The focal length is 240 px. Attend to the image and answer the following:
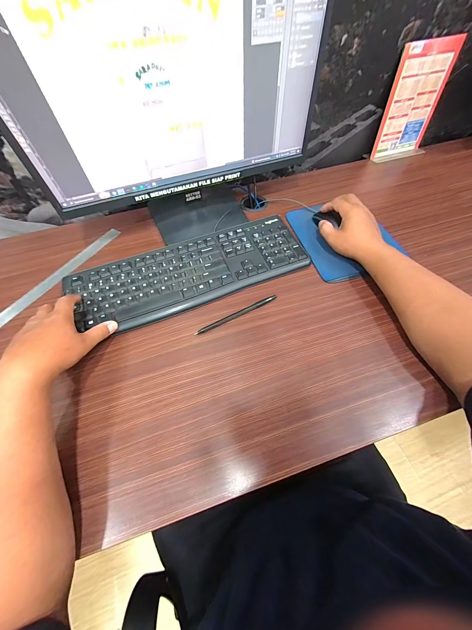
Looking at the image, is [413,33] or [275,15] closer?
[275,15]

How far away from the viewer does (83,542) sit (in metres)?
0.257

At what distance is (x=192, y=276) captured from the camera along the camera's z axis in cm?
42.7

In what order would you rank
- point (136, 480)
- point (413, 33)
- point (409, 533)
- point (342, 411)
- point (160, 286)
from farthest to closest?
1. point (413, 33)
2. point (160, 286)
3. point (342, 411)
4. point (136, 480)
5. point (409, 533)

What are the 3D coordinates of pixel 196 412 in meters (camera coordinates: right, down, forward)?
(-0.053, 0.132, 0.324)

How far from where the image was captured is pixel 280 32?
354mm

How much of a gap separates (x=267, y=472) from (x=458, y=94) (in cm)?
97.2

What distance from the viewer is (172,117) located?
38.1 centimetres

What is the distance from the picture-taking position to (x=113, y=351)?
1.240 feet

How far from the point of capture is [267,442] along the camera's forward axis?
30.1 cm

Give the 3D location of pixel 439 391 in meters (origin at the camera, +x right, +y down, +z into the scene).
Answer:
(0.274, 0.103, 0.322)

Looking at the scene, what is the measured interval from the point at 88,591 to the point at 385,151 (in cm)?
158.4

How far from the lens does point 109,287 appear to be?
1.373 feet

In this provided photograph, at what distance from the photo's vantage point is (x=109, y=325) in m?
0.372

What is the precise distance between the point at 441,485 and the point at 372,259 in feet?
3.215

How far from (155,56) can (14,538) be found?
0.565 meters

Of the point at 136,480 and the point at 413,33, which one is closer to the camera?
the point at 136,480

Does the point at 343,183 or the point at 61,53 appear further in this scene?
the point at 343,183

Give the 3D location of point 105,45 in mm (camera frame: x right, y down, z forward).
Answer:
(-165, -341, 303)

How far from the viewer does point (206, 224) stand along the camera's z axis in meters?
0.517

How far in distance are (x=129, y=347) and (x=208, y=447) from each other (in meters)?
0.195

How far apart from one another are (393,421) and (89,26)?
2.013ft

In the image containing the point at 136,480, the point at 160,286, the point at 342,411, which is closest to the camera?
the point at 136,480
